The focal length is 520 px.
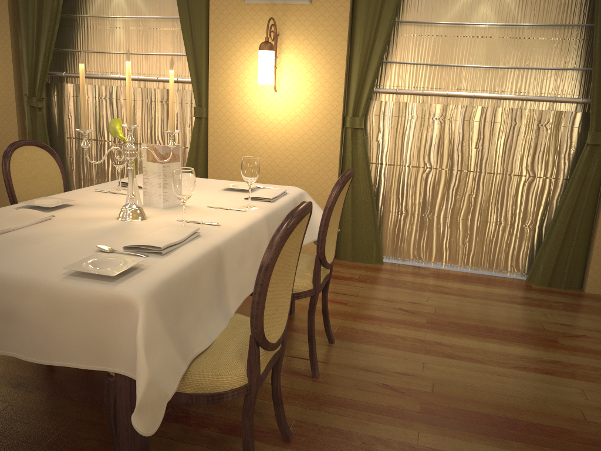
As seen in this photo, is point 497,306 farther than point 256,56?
No

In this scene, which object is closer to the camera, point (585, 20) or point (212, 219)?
point (212, 219)

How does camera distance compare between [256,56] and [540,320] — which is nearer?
[540,320]

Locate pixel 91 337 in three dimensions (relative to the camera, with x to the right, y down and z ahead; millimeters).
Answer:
(-560, 299, 1393)

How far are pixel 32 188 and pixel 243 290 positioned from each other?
4.94 ft

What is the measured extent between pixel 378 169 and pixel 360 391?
7.11ft

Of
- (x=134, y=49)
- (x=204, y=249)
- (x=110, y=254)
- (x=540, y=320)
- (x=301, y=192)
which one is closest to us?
(x=110, y=254)

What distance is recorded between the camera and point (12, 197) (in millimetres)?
2653

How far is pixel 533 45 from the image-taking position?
12.1 feet

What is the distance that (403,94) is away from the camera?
12.8ft

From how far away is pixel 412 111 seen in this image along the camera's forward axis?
12.9 feet

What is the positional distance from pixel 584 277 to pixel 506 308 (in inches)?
33.5

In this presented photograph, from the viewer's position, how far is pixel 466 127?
12.7 feet

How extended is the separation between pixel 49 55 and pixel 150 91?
924 mm

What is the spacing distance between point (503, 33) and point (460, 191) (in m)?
1.16

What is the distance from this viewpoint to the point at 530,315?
129 inches

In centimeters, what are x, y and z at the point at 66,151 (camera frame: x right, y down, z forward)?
(-215, -68, 478)

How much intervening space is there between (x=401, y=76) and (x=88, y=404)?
121 inches

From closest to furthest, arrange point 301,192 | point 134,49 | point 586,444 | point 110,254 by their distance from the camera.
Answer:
1. point 110,254
2. point 586,444
3. point 301,192
4. point 134,49

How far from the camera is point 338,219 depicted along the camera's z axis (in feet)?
8.36

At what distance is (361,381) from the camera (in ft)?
7.89

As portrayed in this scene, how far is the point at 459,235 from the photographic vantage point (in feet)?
13.3

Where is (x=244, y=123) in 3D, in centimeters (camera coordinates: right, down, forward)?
(-44, -81, 410)
